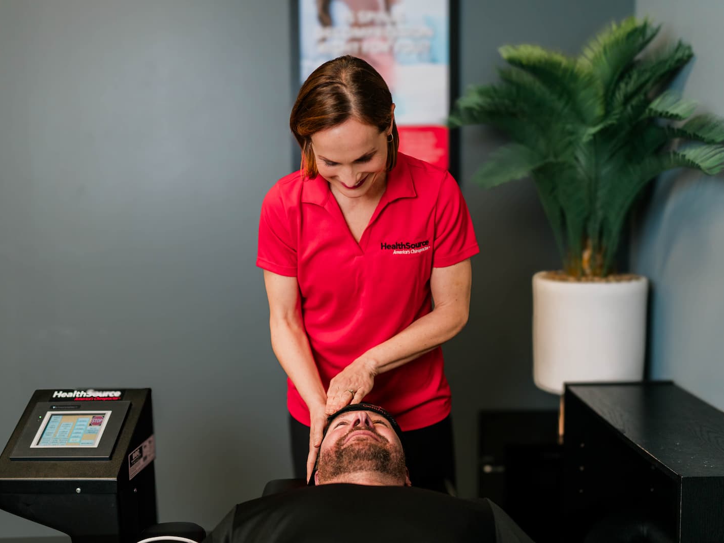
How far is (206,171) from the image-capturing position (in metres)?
2.77

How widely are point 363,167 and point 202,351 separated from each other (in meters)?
1.66

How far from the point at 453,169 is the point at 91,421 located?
1.73 metres

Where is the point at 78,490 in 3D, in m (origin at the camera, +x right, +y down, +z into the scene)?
(-0.60, 0.47, 1.46)

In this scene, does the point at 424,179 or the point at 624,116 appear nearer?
the point at 424,179

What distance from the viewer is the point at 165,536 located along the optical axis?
4.63ft

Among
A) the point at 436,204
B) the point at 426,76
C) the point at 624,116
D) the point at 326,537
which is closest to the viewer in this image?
the point at 326,537

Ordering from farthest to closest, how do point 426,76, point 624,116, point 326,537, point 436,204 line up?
point 426,76 → point 624,116 → point 436,204 → point 326,537

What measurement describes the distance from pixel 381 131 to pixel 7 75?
196cm

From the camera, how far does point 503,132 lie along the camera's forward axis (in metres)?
2.76

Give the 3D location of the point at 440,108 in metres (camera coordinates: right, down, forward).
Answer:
(0.31, -0.65, 2.72)

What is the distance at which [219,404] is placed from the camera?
2876 mm

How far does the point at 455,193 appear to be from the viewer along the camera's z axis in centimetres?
168

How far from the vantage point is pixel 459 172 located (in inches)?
109

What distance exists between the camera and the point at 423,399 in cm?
174

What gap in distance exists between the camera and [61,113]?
271cm

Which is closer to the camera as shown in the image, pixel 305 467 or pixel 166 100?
pixel 305 467

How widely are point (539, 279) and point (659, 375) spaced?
578 millimetres

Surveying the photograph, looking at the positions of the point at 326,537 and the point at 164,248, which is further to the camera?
the point at 164,248

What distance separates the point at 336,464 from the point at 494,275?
159cm

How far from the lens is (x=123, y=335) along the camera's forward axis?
2828mm

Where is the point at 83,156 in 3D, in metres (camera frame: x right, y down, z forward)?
(-1.12, -0.46, 2.74)

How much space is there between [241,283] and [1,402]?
1103mm
